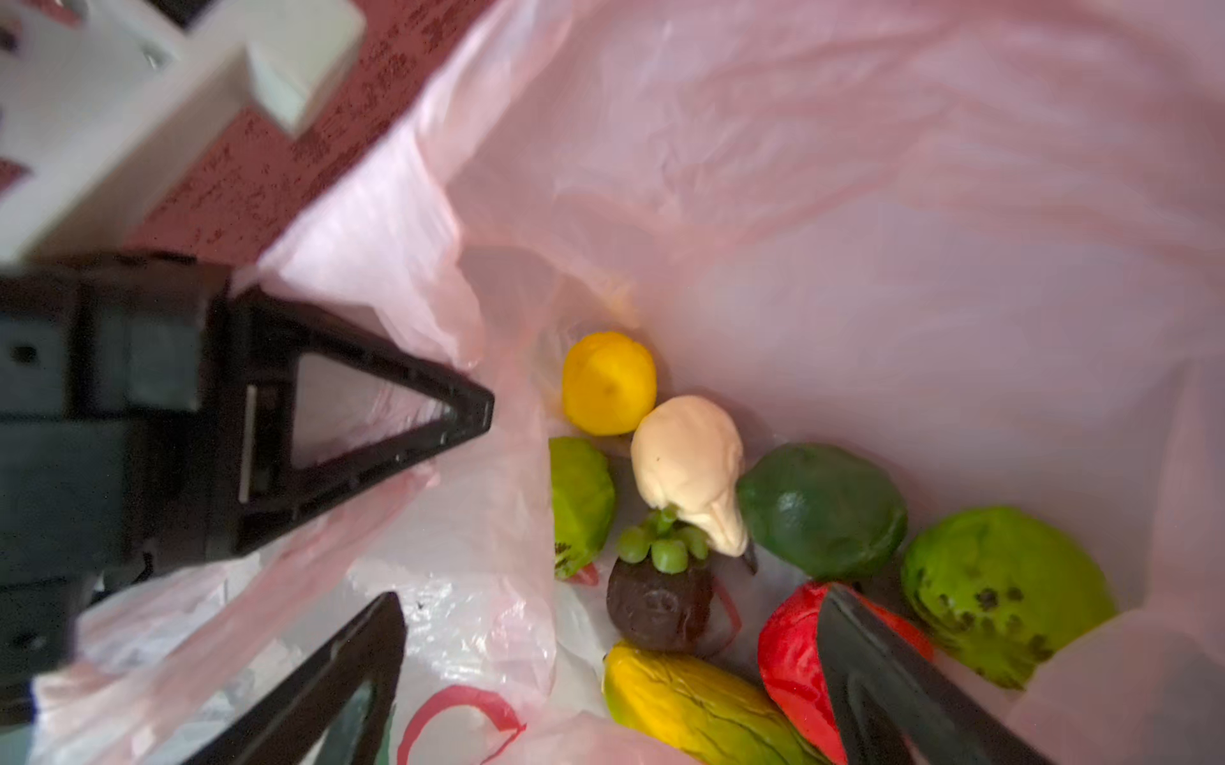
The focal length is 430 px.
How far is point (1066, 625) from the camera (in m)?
0.171
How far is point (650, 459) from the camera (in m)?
0.249
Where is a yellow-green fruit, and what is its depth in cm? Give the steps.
Pixel: (1005, 588)
Endpoints: (934, 640), (1067, 535)
Span in pixels = sqrt((1067 - 934)**2 + (640 - 535)**2) = 169 px
True span ~ 7.2 cm
Distance = focal length * true span / span in pixels = 430 * 7.2 / 169 = 18.3 cm
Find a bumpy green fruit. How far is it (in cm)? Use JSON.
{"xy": [584, 495], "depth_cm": 25.1}
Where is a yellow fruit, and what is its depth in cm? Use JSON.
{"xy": [610, 364], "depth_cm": 27.9}
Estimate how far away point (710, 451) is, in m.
0.245
